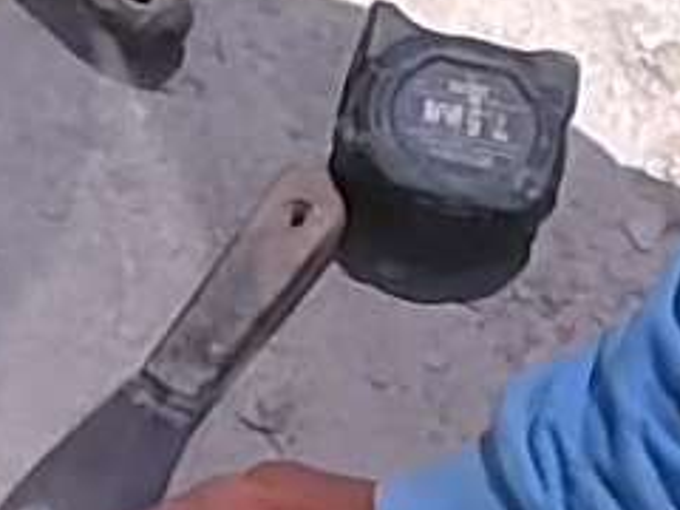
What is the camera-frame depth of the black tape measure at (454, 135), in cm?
60.2
